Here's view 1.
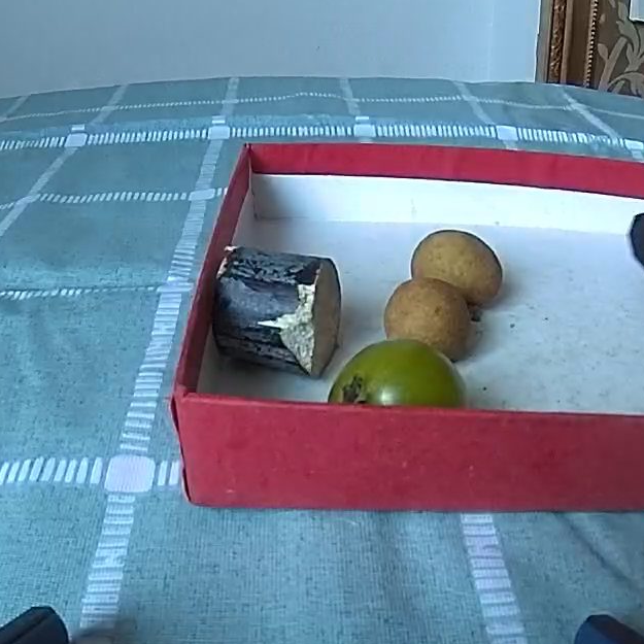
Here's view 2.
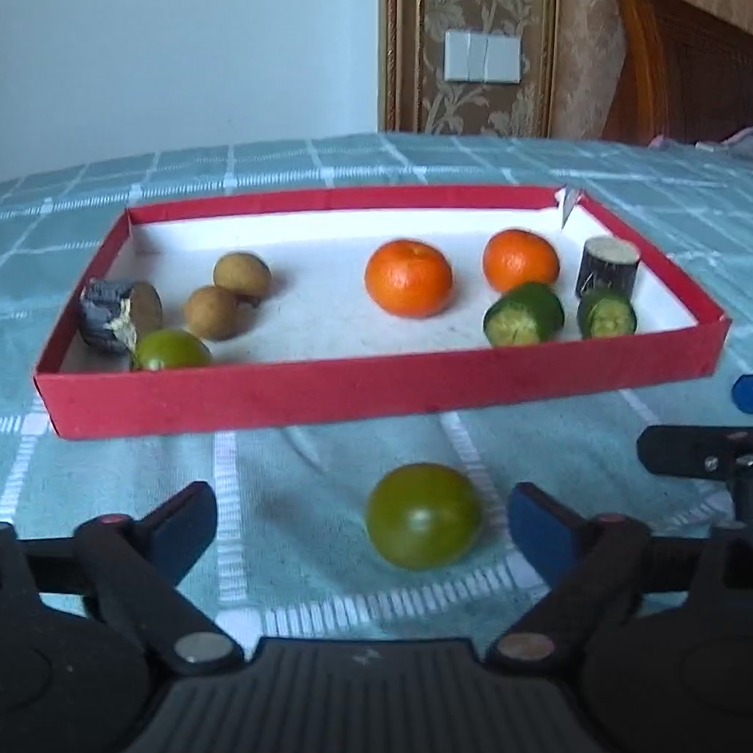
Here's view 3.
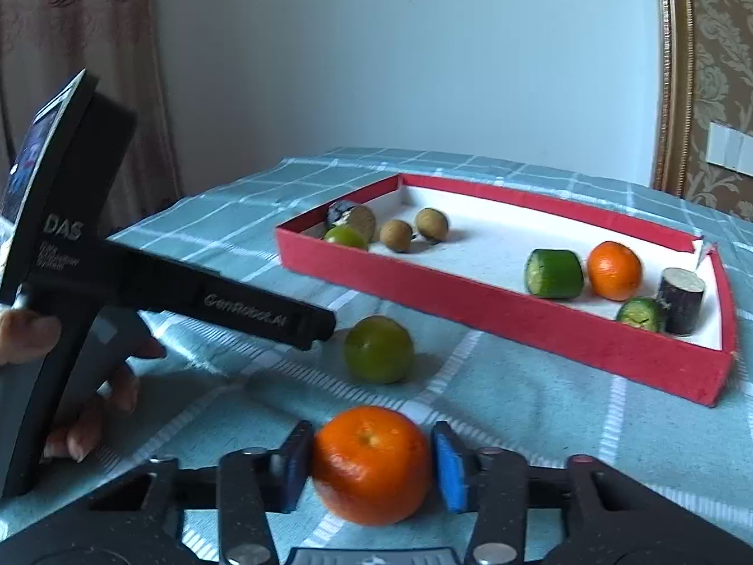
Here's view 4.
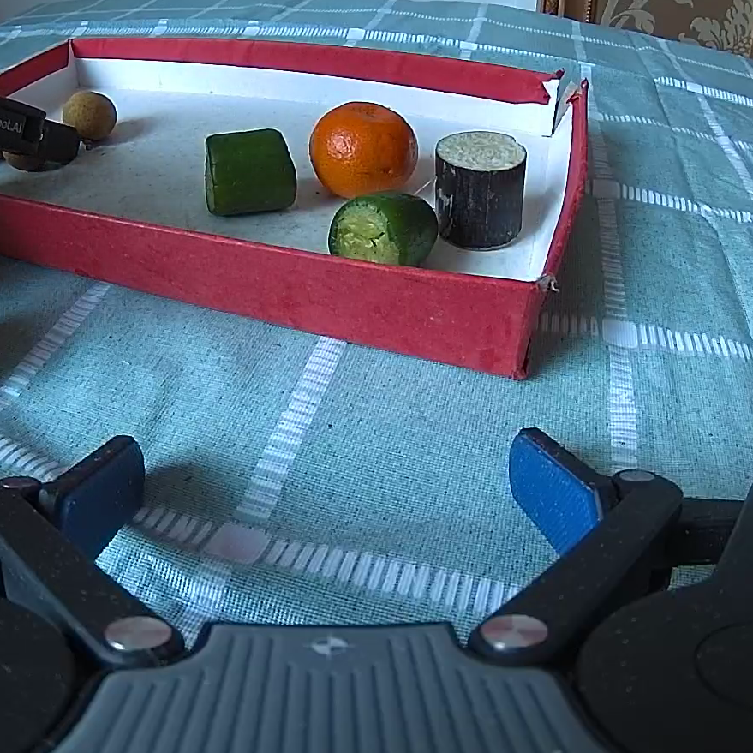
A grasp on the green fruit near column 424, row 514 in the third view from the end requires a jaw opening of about 3 centimetres.
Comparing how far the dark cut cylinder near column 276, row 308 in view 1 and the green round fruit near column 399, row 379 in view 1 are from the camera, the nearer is the green round fruit.
